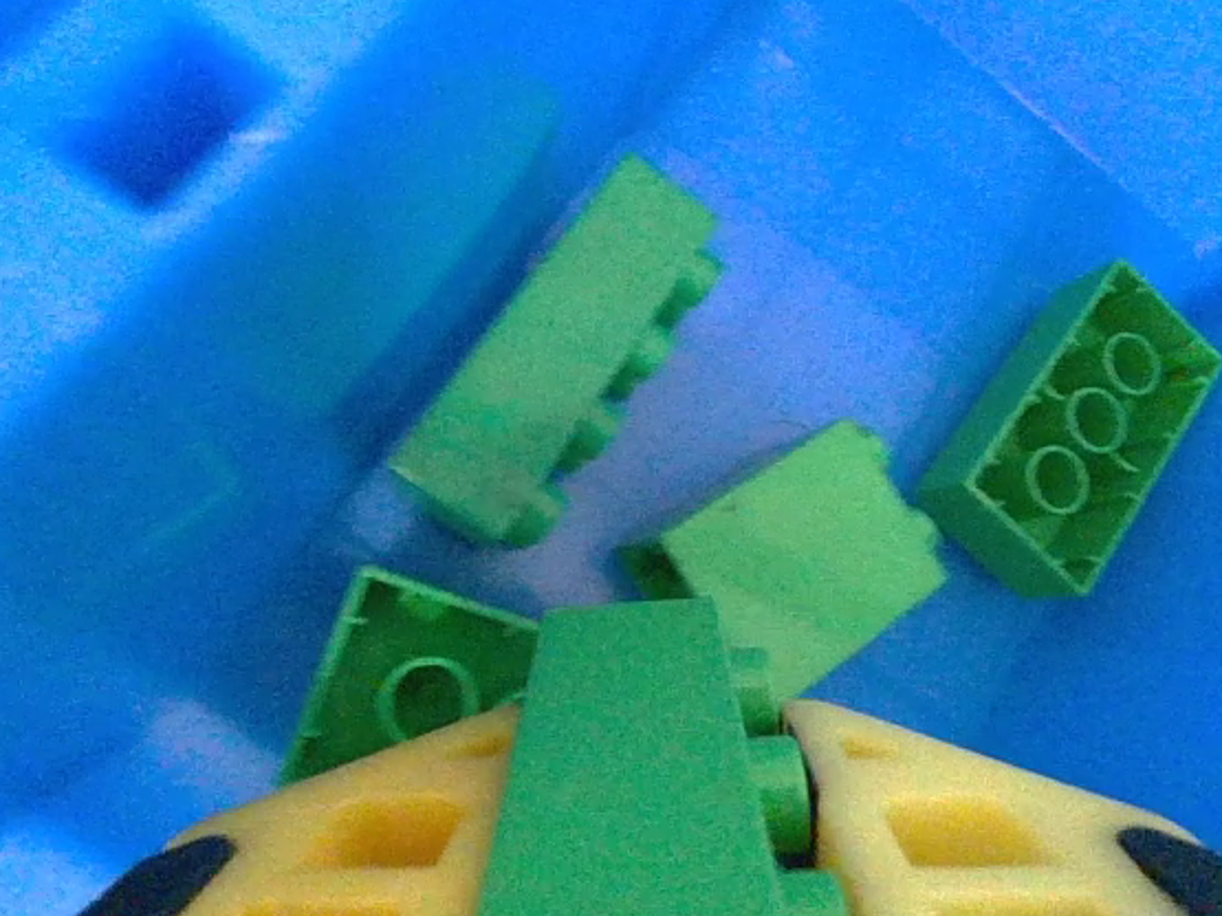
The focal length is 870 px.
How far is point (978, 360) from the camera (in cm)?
18.4
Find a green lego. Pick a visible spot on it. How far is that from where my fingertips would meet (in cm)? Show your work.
Where the fingertips would meet: at (672, 745), depth ≈ 9.3 cm
Green lego: at (1053, 461), depth ≈ 16.4 cm
Forward = object depth − fingertip depth = 16.4 − 9.3 = 7.1 cm
Right of the fingertips ≈ 7.3 cm
Down from the fingertips ≈ -2.7 cm
Straight-line distance = √(forward² + right² + down²) = √(7.1² + 7.3² + (-2.7)²) = 10.5 cm
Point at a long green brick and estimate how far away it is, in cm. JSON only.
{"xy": [637, 835], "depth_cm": 5.4}
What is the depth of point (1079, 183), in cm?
19.7
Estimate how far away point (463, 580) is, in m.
0.14
